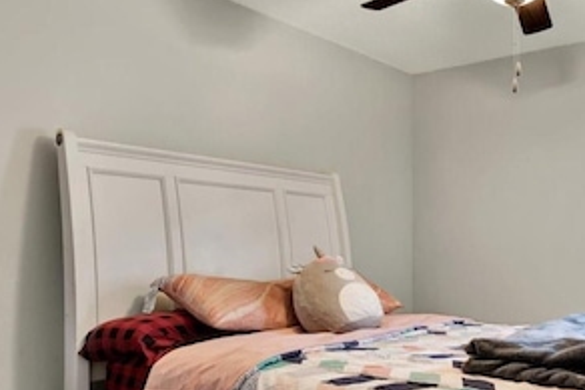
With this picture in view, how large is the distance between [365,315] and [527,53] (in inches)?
92.1

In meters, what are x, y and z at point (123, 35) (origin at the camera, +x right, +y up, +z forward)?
(-0.75, 0.72, 3.06)

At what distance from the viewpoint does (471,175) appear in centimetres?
416

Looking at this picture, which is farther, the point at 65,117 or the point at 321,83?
the point at 321,83

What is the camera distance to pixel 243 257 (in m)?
3.18

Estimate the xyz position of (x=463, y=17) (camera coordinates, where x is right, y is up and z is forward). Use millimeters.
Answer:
(1003, 1024, 3445)

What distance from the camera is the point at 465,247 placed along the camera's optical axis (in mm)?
4145

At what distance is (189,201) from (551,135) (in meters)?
2.34

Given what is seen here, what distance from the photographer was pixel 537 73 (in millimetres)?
3852

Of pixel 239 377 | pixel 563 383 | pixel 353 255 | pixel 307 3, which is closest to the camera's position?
pixel 563 383

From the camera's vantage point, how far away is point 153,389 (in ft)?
7.01

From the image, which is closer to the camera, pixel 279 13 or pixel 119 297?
pixel 119 297

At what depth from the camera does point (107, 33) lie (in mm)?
3006

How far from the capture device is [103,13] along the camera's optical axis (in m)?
3.00

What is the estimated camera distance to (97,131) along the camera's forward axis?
2.94m

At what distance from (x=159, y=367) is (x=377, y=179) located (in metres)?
2.45

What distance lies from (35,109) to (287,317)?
1357mm

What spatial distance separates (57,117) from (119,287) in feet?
2.53

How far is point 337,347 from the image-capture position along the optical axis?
7.17ft

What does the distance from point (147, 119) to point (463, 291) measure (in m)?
2.41

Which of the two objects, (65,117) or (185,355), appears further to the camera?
(65,117)

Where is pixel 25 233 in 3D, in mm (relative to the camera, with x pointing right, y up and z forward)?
(-1069, -175, 2702)

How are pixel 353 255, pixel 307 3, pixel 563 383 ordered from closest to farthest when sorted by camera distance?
pixel 563 383
pixel 307 3
pixel 353 255
